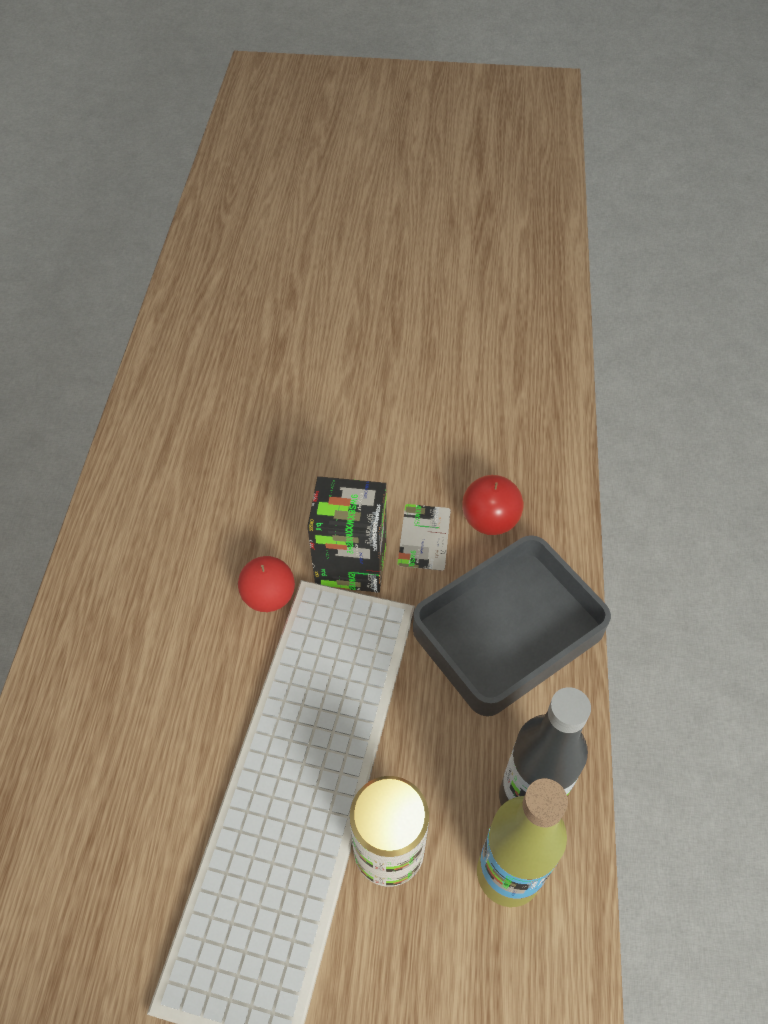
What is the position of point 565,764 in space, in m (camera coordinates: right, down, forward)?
(0.147, 0.204, 0.718)

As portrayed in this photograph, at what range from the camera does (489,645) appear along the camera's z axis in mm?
950

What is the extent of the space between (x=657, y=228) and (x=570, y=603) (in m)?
1.880

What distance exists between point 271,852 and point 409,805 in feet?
0.537

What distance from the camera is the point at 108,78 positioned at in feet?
9.706

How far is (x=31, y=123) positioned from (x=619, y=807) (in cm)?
263.7

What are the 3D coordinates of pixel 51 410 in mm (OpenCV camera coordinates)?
(-803, -245, 2146)

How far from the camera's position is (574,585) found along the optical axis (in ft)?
3.174

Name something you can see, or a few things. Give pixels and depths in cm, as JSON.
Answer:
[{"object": "keyboard", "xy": [287, 817], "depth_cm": 83.8}, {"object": "tray", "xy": [509, 624], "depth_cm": 96.4}]

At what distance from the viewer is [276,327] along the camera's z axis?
1.223 metres

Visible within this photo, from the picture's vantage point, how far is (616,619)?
5.996ft

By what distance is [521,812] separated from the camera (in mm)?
654

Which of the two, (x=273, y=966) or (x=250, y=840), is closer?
(x=273, y=966)

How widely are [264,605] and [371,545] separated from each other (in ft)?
0.444

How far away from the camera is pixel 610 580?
1.879 m

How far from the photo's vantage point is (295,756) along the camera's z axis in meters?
0.868

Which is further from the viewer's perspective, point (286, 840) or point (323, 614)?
point (323, 614)

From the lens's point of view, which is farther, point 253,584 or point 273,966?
point 253,584
